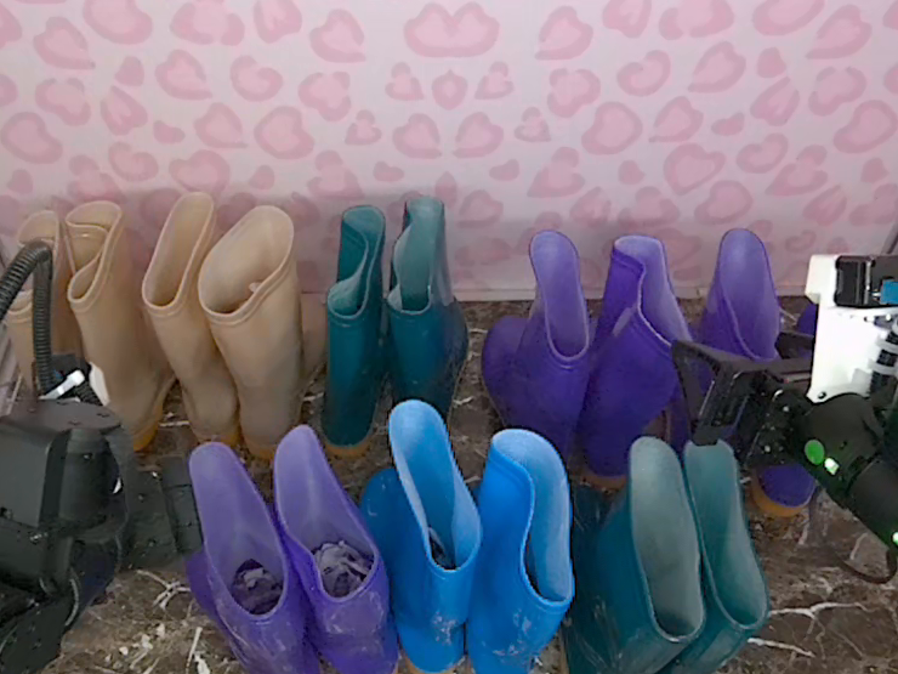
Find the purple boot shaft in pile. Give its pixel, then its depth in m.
(642, 326), 0.841 m
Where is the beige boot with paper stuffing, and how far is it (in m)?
(248, 273), 0.942 m
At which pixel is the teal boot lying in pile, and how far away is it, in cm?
(428, 337), 87.3 cm
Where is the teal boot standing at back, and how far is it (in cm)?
(353, 356), 90.8 cm
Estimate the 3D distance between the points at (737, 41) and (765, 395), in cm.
58.8
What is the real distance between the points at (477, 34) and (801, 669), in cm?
74.1
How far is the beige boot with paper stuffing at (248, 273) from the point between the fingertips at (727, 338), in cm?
49.1
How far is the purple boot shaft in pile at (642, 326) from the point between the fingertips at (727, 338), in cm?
18.0
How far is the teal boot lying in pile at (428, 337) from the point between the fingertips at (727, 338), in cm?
29.8
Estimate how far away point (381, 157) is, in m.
1.110
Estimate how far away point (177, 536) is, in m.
0.617
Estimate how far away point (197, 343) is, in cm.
92.4
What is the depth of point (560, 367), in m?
0.828
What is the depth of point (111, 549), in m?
0.546
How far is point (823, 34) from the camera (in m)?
0.990
